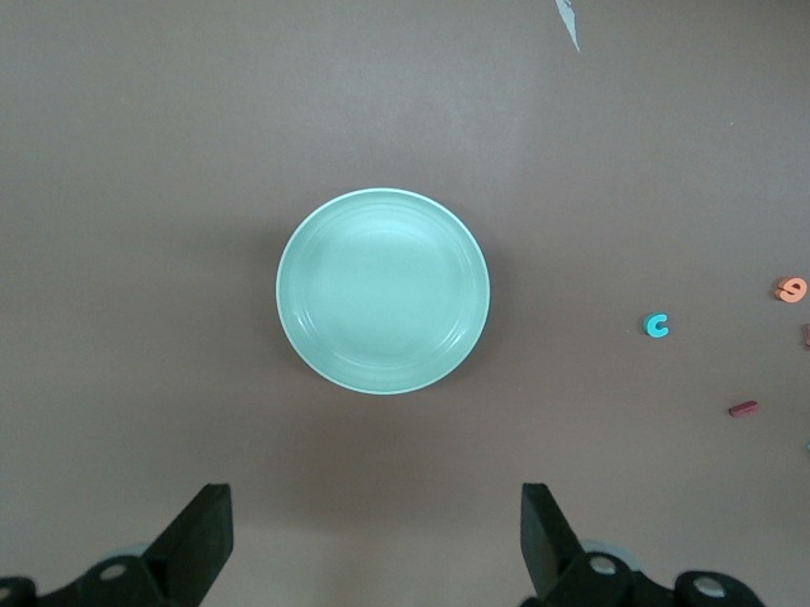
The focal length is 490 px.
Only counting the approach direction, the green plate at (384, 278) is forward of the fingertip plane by 312mm.
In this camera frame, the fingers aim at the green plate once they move up.
